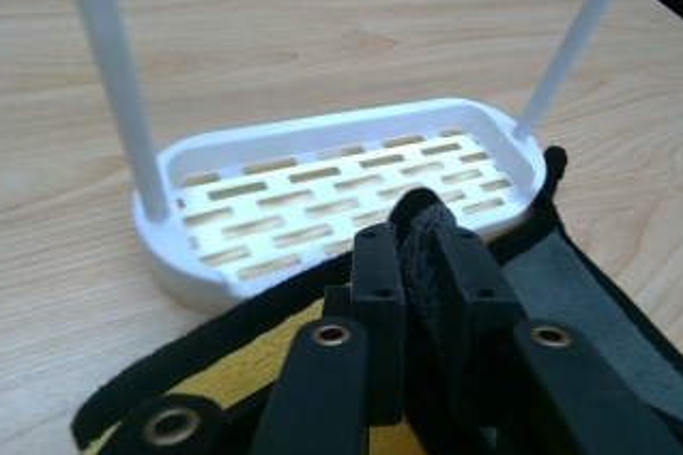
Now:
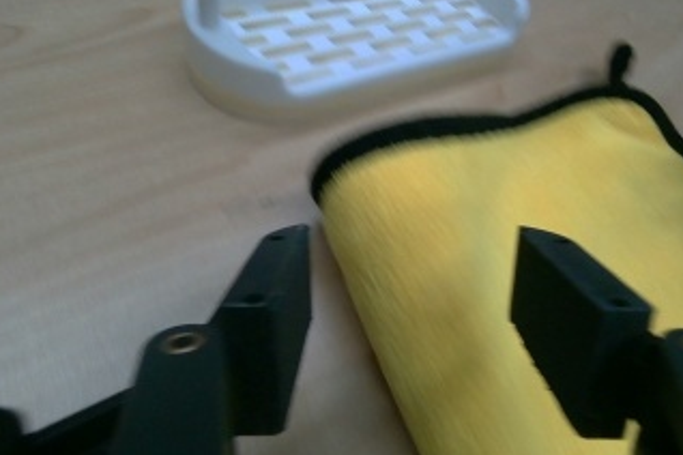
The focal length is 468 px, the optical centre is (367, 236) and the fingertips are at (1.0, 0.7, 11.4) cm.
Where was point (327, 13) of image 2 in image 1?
[312, 176]
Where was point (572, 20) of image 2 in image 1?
[605, 166]
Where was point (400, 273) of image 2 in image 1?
out of view
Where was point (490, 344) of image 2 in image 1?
out of view
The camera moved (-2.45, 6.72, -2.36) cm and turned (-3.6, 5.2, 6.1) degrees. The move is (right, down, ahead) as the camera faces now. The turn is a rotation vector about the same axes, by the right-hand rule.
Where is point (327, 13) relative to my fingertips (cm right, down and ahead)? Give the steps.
Same point in image 1: (312, 176)
Lens distortion: small
Without the rotation = (312, 176) rotated by (3.6, -5.2, -6.1) degrees = (260, 153)
Parallax in y = 153 - 13 = 140 px
Pixels from centre = 153 - 236 = -83 px
Depth = (focal length · move down - pixels from centre · move ahead) / parallax = (468 · 6.72 - (-83) · (-2.36)) / 140 = (3144.96 - 195.88) / 140 = 2949.08 / 140 = 21.1 cm
Right of the camera = (x - centre x) · depth / focal length = (327 - 367) · 21.1 / 468 = -1.8 cm
Down from the camera = (y - centre y) · depth / focal length = (13 - 236) · 21.1 / 468 = -10.1 cm
From the fingertips = (right, down, depth) - fingertips = (-1.8, -10.1, 21.1) - (1.0, 0.7, 11.4) = (-2.8, -10.8, 9.7) cm
Between the fingers? no
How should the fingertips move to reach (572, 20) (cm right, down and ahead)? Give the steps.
Same point in image 1: (605, 166)
Lens distortion: small
Without the rotation = (605, 166) rotated by (3.6, -5.2, -6.1) degrees = (547, 117)
Parallax in y = 117 - 20 = 97 px
Pixels from centre = 117 - 236 = -119 px
Depth = (focal length · move down - pixels from centre · move ahead) / parallax = (468 · 6.72 - (-119) · (-2.36)) / 97 = (3144.96 - 280.84) / 97 = 2864.12 / 97 = 29.5 cm
Right of the camera ≈ 13.0 cm
Down from the camera ≈ -13.8 cm
From the fingertips = (right, down, depth) - fingertips = (13.0, -13.8, 29.5) - (1.0, 0.7, 11.4) = (12.0, -14.5, 18.1) cm
Between the fingers? no
